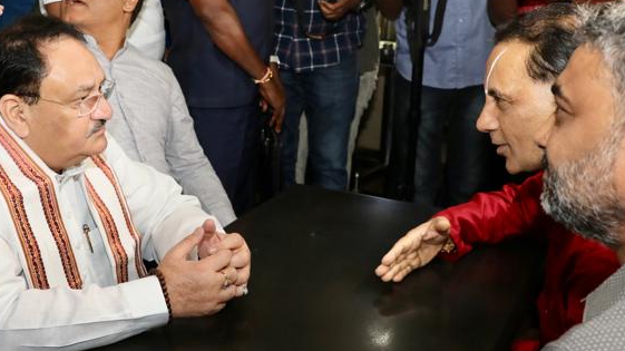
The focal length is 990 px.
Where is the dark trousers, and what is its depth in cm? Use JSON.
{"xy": [320, 122], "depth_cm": 337.5}
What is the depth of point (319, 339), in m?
1.725
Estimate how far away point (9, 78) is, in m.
1.958
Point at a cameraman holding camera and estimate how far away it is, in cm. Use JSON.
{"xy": [459, 22], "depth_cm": 316.5}
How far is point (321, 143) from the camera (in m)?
3.376
